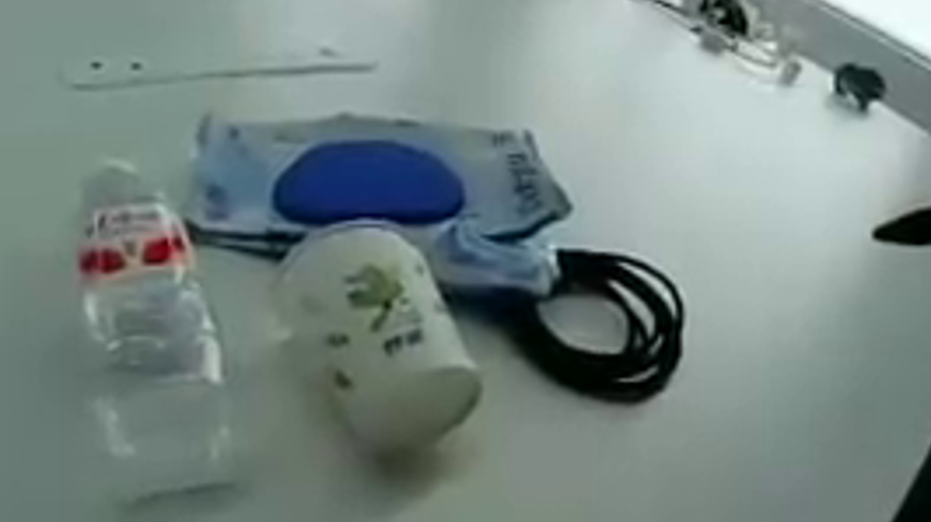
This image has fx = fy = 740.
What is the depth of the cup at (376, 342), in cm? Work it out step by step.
Actual size ≈ 9.9 cm
Opposite edges: (322, 234), (429, 447)
Apparent size = √((429 − 322)² + (447 − 234)²) = 238 px
Distance from the camera = focal length × actual size / apparent size = 740 × 9.9 / 238 = 30.8 cm
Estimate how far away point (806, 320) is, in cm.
52.7
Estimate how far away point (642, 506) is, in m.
0.32
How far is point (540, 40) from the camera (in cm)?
95.8
